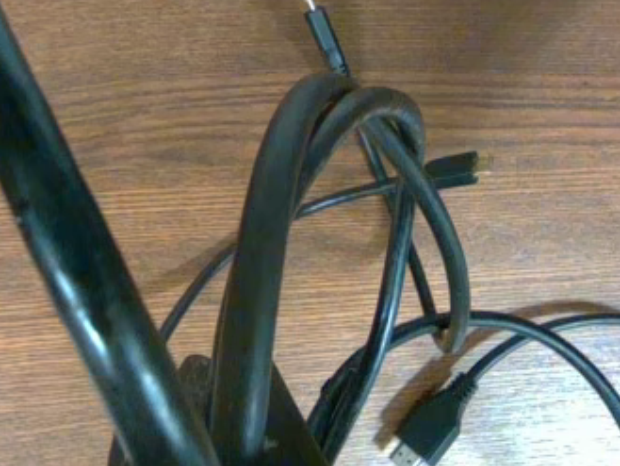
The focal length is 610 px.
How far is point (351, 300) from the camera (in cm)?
28.8
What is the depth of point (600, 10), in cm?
32.8
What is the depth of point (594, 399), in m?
0.299
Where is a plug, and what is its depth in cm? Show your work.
Location: (430, 429)
Opposite edges: (415, 407), (454, 437)
Apparent size = √((454 − 415)² + (437 − 407)²) = 49 px
True size ≈ 2.1 cm
Depth = focal length × true size / apparent size = 610 × 2.1 / 49 = 26.1 cm
